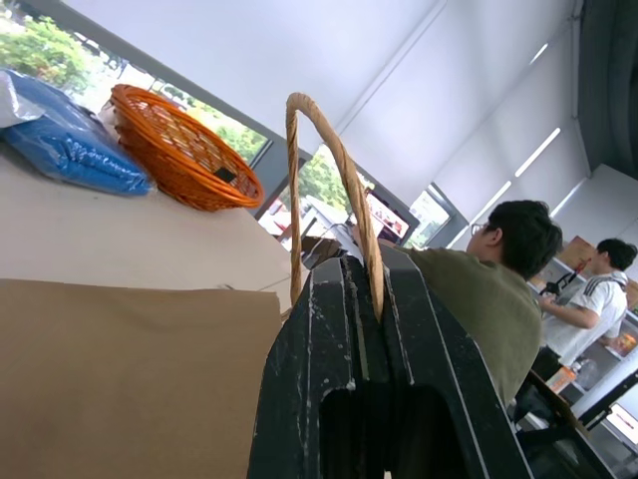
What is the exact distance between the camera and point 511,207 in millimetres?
1079

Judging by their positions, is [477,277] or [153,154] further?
[477,277]

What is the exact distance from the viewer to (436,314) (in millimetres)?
66

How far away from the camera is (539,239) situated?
1020mm

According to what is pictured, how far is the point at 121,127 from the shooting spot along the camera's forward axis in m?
0.526

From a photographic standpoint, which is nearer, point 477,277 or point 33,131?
point 33,131

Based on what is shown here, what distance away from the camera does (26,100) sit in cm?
37.9

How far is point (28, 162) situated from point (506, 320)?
928 mm

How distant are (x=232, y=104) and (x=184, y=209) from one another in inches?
23.72

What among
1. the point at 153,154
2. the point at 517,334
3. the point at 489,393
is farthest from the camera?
the point at 517,334

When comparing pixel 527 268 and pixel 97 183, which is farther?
pixel 527 268

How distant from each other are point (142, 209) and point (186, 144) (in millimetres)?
252

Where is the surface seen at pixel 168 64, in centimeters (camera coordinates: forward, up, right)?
(85.6, 38.4, -32.7)

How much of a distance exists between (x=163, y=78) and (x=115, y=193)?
0.507 m

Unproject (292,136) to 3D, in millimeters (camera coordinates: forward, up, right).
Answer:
(122, 32, -8)

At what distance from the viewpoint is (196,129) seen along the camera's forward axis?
2.334 feet

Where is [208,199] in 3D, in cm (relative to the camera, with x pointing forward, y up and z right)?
(56.8, 5.9, -15.8)

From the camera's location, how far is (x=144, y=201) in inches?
20.01

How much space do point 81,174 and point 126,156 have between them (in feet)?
0.226

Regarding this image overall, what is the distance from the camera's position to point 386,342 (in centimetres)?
6.3

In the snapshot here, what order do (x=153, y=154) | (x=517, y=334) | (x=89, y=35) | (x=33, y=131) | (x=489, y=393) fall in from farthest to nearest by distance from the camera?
(x=517, y=334)
(x=89, y=35)
(x=153, y=154)
(x=33, y=131)
(x=489, y=393)

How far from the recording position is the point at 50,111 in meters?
0.408

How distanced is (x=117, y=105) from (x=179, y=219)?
16.8cm
